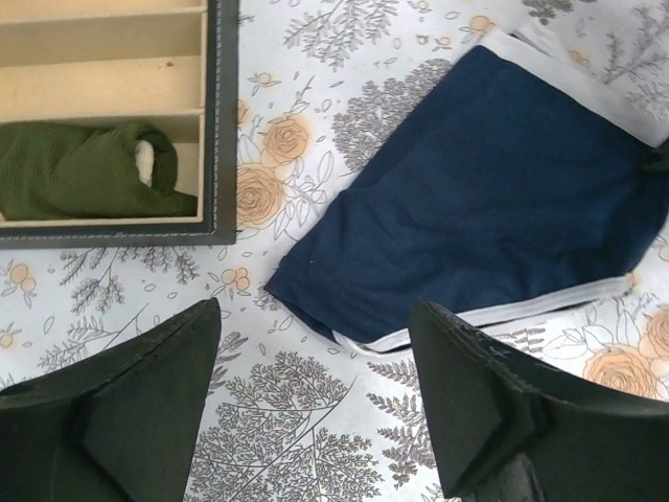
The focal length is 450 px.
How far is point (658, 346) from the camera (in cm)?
25.0
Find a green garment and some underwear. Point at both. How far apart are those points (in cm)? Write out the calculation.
Green garment: pixel (65, 177), depth ≈ 22.9 cm
Underwear: pixel (496, 220), depth ≈ 25.0 cm
Difference in the image plane ≈ 23.0 cm
Depth difference = 25.0 - 22.9 = 2.1 cm
Total distance = √(difference in the image plane² + depth difference²) = √(23.0² + 2.1²) = 23.1 cm
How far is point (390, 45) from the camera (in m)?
0.28
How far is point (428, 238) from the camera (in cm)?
25.7
